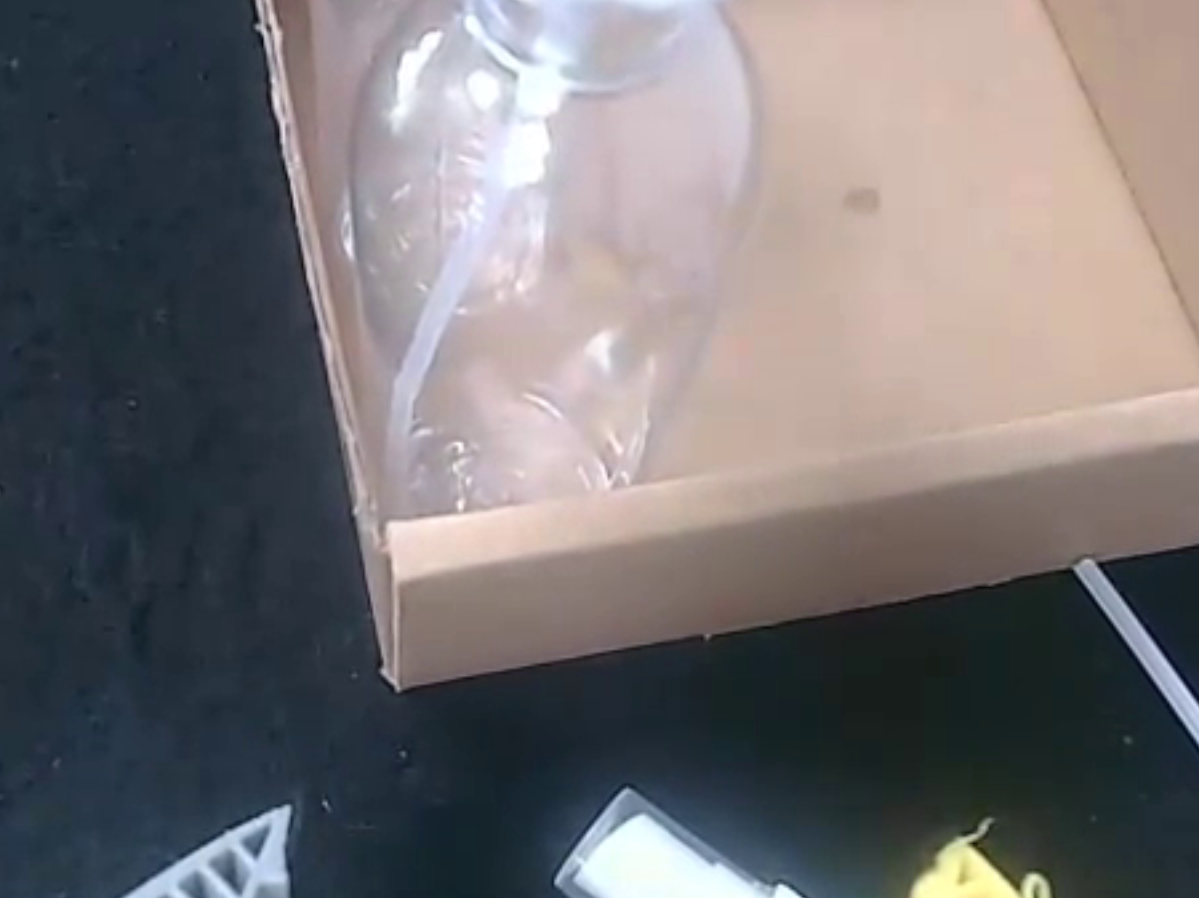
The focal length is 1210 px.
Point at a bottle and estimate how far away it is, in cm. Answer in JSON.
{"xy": [552, 147], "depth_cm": 22.4}
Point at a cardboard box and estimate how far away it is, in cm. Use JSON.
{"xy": [1008, 353], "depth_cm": 21.6}
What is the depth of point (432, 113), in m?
0.223
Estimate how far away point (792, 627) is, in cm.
19.8
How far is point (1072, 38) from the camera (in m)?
0.235
